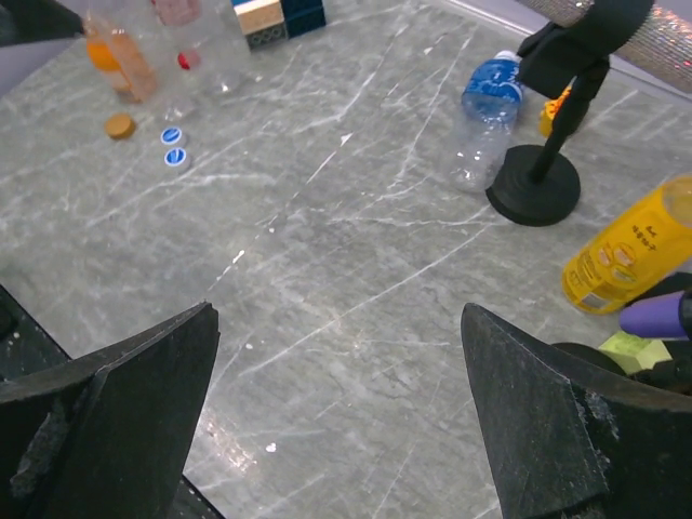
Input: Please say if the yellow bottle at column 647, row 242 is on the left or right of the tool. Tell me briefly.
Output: Right for the yellow bottle at column 647, row 242.
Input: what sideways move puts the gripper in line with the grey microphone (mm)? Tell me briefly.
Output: From here, 228 mm right.
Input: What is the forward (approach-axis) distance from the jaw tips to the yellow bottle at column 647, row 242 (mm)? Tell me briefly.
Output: 138 mm.
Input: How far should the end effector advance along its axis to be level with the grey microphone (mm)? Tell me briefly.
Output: Roughly 236 mm ahead of the tips.
